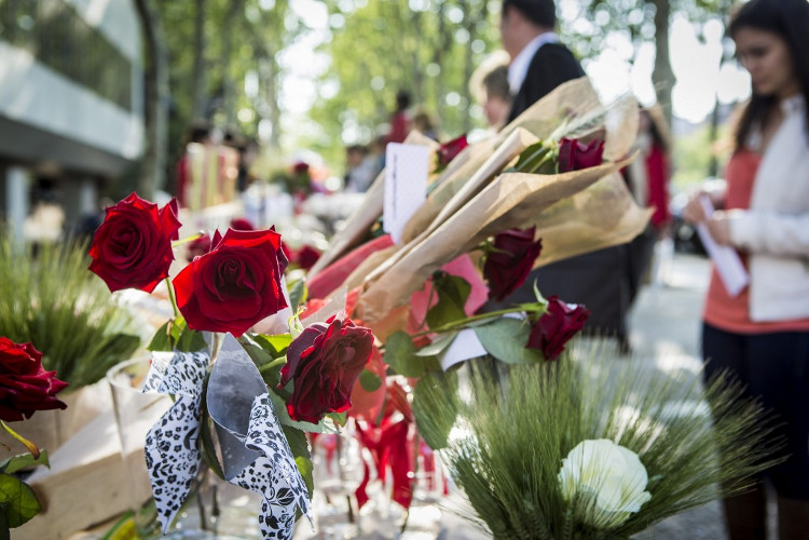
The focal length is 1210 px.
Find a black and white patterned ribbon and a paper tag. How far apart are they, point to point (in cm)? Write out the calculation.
Black and white patterned ribbon: pixel (174, 429), depth ~ 92.3 cm
Paper tag: pixel (723, 256), depth ~ 190.6 cm
Difference across the image ~ 69.2 cm
Depth difference = 190.6 - 92.3 = 98.3 cm
Straight-line distance = sqrt(difference across the image**2 + depth difference**2) = sqrt(69.2**2 + 98.3**2) = 120.2 cm
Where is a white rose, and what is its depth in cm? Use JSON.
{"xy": [603, 482], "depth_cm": 91.8}
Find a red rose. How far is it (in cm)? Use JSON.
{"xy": [233, 282], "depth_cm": 92.6}
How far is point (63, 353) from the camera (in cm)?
118.5
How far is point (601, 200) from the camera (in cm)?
118.9
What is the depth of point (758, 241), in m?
1.826
